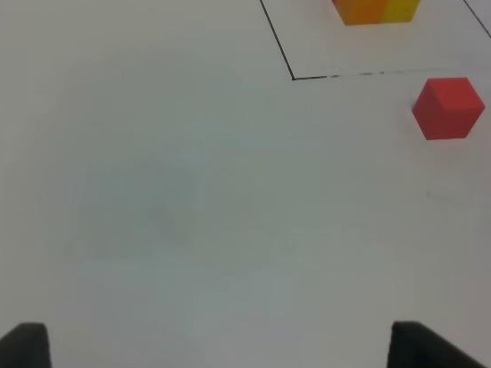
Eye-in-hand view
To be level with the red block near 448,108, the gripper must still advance 14.4 inches.
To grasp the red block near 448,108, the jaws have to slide right.
